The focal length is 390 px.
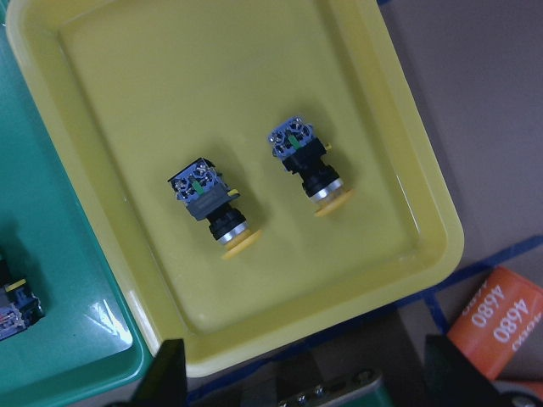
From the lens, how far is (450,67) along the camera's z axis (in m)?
0.318

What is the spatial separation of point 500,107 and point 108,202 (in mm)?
324

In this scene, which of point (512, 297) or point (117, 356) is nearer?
point (512, 297)

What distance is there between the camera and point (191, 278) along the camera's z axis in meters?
0.337

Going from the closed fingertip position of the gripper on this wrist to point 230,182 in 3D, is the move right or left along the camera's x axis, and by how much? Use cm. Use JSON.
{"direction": "left", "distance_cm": 4.8}

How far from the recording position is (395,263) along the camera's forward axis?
12.81 inches

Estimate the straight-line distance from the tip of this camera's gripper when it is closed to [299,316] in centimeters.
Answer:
15.7

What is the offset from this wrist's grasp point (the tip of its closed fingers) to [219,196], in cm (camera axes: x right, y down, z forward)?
(-5.3, -6.3, 14.0)

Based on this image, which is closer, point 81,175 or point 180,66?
point 81,175

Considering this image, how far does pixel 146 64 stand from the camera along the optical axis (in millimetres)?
322

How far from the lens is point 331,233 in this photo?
1.086 ft

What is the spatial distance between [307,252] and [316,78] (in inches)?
5.64

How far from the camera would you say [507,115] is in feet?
1.051

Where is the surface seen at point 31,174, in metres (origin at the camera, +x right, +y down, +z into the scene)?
(-0.204, -0.025, 0.332)

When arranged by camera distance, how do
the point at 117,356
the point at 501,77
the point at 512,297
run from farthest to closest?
the point at 117,356 → the point at 501,77 → the point at 512,297

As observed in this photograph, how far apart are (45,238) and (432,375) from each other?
12.62 inches

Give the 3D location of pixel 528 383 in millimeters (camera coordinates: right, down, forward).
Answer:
(218, 155, 335)

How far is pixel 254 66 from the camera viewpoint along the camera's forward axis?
1.049 ft

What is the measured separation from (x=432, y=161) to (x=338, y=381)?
178 mm

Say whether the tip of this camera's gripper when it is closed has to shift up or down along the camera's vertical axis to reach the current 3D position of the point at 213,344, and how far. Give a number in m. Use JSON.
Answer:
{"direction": "down", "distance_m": 0.059}

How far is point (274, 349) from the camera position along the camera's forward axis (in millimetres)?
344

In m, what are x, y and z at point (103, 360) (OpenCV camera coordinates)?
(-0.148, 0.137, 0.342)

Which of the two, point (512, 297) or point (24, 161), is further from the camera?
point (24, 161)

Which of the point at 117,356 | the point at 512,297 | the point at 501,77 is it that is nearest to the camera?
the point at 512,297

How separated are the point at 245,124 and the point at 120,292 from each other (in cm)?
16.8

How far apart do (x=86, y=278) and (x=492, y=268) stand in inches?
13.59

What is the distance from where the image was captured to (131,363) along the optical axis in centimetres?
32.6
